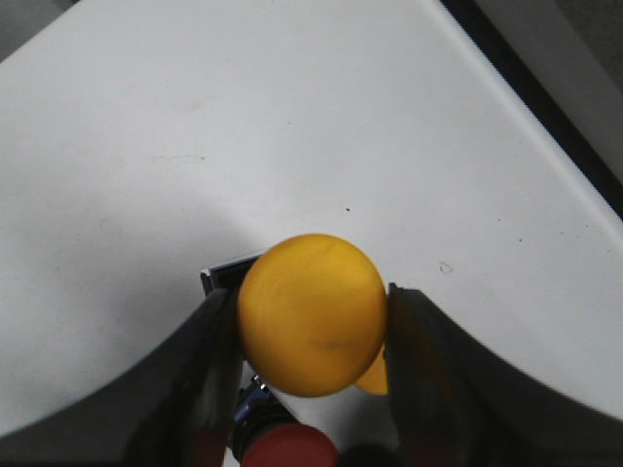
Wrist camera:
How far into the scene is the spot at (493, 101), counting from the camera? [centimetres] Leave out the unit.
29.2
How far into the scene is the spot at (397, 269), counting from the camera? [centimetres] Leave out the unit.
26.5
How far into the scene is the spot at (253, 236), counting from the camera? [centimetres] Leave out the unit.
24.0
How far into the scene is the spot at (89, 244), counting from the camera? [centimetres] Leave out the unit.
21.6
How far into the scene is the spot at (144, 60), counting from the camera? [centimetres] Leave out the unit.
22.8
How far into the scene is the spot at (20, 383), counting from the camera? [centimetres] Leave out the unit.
20.4
